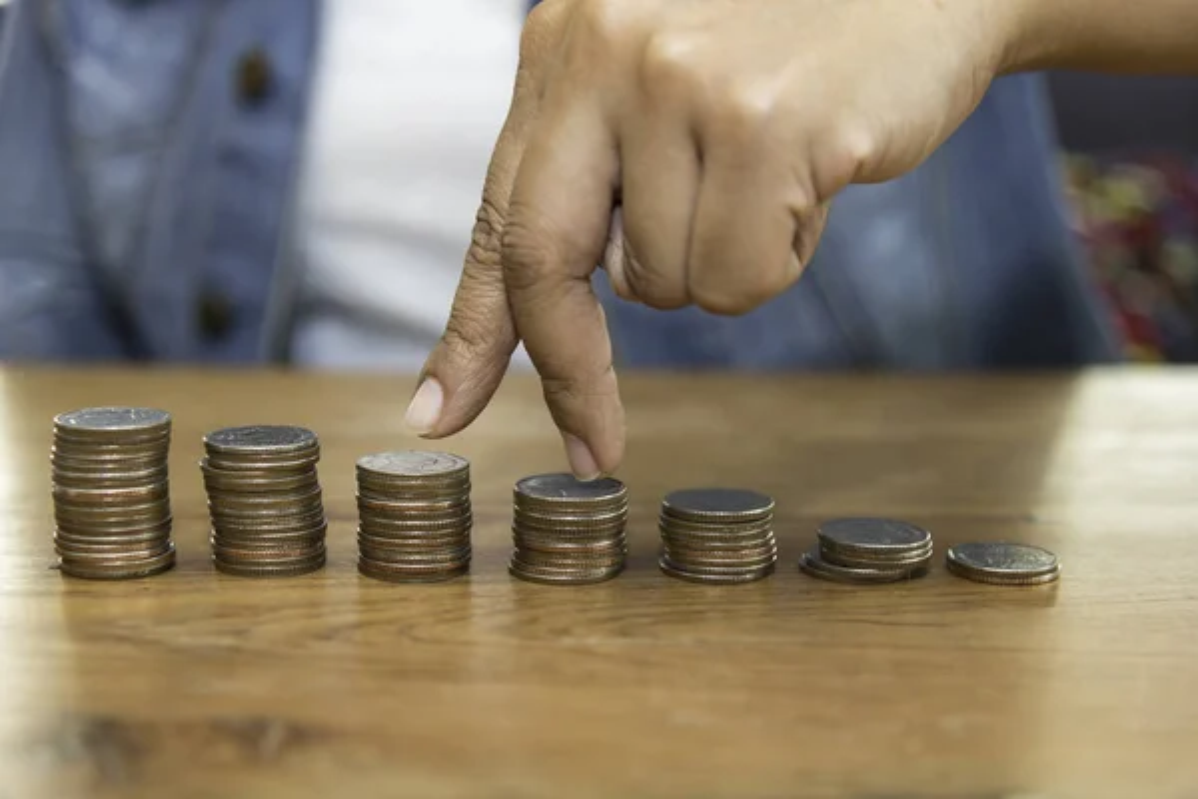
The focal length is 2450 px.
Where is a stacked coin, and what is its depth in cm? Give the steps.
Pixel: (112, 492)
Opposite edges: (110, 408), (114, 578)
Apparent size = √((114 − 110)² + (578 − 408)²) = 170 px
Real size ≈ 3.4 cm
Distance = focal length × real size / apparent size = 2450 × 3.4 / 170 = 49.0 cm
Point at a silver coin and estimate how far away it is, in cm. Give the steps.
Pixel: (849, 574)
Opposite edges: (799, 566), (921, 576)
Apparent size = √((921 − 799)² + (576 − 566)²) = 122 px
Real size ≈ 2.5 cm
Distance = focal length × real size / apparent size = 2450 × 2.5 / 122 = 50.2 cm
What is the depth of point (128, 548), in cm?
49.0
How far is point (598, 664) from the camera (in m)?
0.441
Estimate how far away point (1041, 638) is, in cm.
46.0
